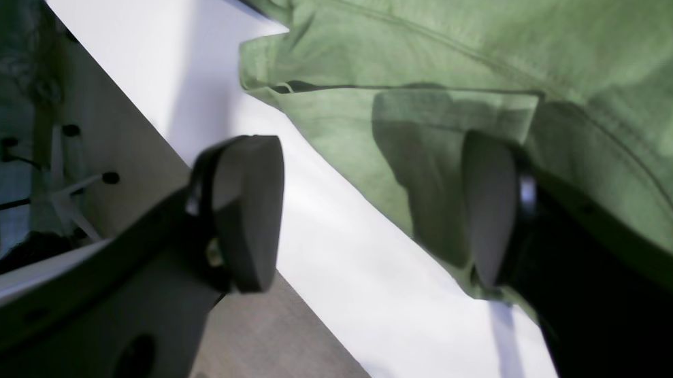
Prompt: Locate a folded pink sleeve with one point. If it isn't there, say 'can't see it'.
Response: can't see it

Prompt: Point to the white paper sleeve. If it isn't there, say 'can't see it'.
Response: can't see it

Prompt: Where along the depth axis is the sleeve near (475, 15), counting from the camera? If it isn't there, say 'can't see it'.
Response: approximately 147 mm

